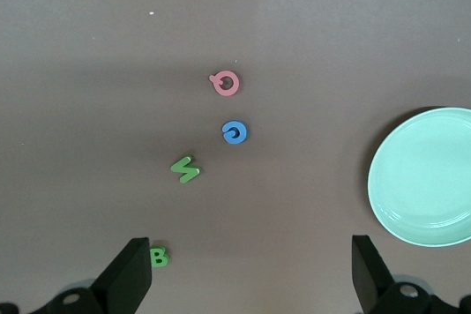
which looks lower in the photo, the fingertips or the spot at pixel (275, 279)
the spot at pixel (275, 279)

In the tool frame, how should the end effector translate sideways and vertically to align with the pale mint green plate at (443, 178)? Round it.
right 25 centimetres / down 6 centimetres

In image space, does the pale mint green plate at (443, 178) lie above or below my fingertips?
above

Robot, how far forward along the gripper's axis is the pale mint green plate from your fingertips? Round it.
30 centimetres

